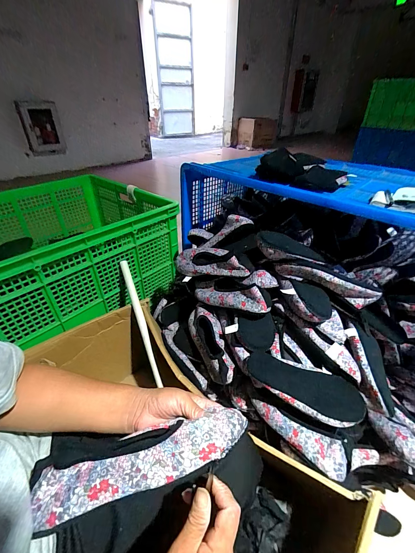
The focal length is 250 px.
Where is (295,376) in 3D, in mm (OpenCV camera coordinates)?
(188, 213, 544)

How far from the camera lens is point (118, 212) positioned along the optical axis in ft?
3.948

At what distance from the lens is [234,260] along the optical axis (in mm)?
651

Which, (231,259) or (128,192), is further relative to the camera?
(128,192)

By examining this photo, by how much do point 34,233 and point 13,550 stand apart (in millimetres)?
1214

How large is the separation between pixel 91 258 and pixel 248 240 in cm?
47.2

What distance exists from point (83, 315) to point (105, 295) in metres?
0.090

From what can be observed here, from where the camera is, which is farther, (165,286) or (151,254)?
(165,286)

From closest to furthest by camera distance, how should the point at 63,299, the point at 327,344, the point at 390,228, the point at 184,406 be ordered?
the point at 184,406, the point at 327,344, the point at 63,299, the point at 390,228

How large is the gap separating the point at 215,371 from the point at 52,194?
3.671 ft

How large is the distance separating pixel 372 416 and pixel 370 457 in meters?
0.091

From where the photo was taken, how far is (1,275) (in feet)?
1.992

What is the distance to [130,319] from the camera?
823mm

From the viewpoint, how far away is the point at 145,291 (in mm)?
981

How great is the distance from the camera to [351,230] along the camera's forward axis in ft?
2.949

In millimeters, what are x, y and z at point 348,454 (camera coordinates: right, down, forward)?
(275, 348, 497)

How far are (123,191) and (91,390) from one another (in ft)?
3.013

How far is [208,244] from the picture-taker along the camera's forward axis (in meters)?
0.798

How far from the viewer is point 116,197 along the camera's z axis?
1.178m

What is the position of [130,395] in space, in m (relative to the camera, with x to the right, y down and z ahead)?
(-0.116, 0.178, 0.380)

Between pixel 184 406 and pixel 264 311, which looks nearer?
pixel 184 406

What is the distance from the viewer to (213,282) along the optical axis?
2.423 ft

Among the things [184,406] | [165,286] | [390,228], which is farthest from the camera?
[165,286]
